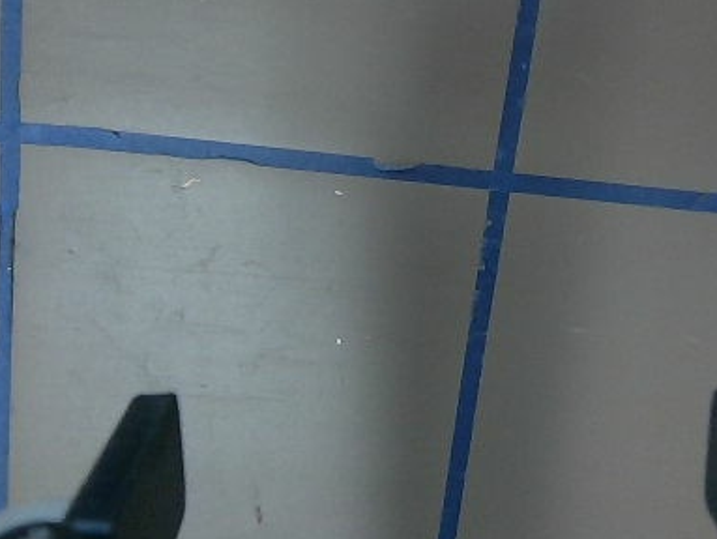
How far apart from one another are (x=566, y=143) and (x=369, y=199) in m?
0.101

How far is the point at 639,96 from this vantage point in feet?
1.369

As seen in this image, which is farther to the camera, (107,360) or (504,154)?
(107,360)

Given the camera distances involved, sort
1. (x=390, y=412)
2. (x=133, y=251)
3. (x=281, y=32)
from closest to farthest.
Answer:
(x=281, y=32), (x=133, y=251), (x=390, y=412)

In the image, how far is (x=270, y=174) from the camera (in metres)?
0.429

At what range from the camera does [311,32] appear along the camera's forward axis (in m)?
0.407

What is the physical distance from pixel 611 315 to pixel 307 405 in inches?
6.48

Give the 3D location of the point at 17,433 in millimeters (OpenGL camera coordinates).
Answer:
(-178, -85, -471)

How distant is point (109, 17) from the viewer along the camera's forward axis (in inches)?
15.93

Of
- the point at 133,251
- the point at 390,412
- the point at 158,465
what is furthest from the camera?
the point at 390,412

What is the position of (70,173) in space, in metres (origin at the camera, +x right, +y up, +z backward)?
(-0.140, 0.047, -0.428)

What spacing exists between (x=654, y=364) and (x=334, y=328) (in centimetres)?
16.9

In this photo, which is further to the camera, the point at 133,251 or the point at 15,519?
the point at 15,519

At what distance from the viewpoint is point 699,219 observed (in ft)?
1.435

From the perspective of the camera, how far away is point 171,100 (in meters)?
0.417

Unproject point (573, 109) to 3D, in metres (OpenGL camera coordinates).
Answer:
(0.105, 0.078, -0.419)

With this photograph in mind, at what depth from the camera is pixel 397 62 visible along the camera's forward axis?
412 millimetres

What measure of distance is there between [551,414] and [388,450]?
0.089 m

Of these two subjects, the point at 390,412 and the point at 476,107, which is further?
the point at 390,412

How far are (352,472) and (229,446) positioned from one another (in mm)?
67

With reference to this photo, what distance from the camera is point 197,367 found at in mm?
461

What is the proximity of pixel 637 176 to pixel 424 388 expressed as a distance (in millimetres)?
154

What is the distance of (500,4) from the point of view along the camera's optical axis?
0.404 m
